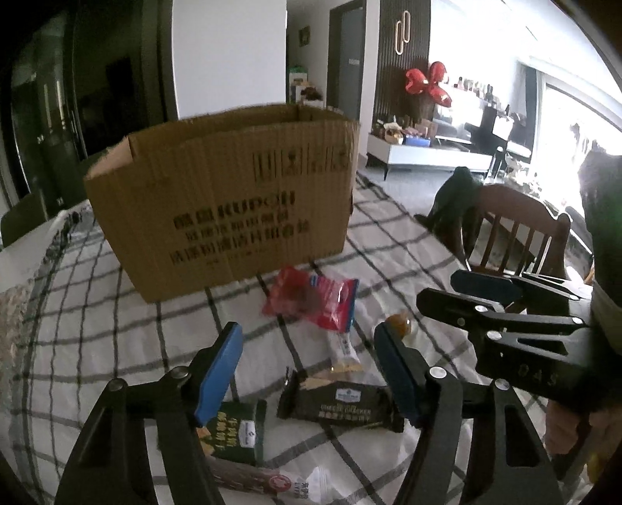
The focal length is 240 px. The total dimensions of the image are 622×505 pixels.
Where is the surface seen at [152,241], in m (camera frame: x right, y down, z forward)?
(-0.129, -0.019, 0.168)

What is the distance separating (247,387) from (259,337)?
0.154 feet

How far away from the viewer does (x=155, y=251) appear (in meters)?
0.176

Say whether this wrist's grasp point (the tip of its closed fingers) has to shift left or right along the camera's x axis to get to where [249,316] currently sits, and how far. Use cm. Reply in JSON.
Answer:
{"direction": "left", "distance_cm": 5.4}

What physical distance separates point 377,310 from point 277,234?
0.389ft

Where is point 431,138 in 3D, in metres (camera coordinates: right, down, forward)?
(1.309, -1.337, 2.040)

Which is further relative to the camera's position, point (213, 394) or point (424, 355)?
point (424, 355)

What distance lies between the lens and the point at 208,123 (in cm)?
23.5

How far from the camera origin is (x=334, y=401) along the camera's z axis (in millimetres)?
150

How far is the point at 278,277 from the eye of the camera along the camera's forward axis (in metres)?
0.229

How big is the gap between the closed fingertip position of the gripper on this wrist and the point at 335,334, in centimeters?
6.9

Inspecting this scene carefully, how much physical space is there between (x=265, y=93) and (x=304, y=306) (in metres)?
1.286

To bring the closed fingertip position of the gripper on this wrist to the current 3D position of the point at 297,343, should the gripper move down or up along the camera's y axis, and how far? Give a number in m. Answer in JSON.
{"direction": "down", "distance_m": 0.032}

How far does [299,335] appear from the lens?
20.1 cm

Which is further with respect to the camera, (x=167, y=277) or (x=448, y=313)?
(x=167, y=277)

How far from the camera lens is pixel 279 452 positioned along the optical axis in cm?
12.9

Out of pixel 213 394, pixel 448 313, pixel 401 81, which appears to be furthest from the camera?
pixel 401 81

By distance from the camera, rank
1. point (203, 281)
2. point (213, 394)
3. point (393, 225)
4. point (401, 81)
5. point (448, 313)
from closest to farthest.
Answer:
point (213, 394), point (448, 313), point (203, 281), point (393, 225), point (401, 81)

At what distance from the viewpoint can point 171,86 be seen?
810 millimetres

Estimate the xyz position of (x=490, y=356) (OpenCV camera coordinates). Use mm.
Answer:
(73, 37, 70)

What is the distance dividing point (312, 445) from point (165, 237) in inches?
7.72

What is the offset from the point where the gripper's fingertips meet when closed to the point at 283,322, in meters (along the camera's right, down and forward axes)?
(-0.022, 0.017, 0.079)

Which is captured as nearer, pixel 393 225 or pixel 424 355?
pixel 424 355

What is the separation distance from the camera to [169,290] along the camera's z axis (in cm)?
21.2

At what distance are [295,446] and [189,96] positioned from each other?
1384 mm

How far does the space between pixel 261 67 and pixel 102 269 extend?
48.79 inches

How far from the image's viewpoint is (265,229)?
0.209 meters
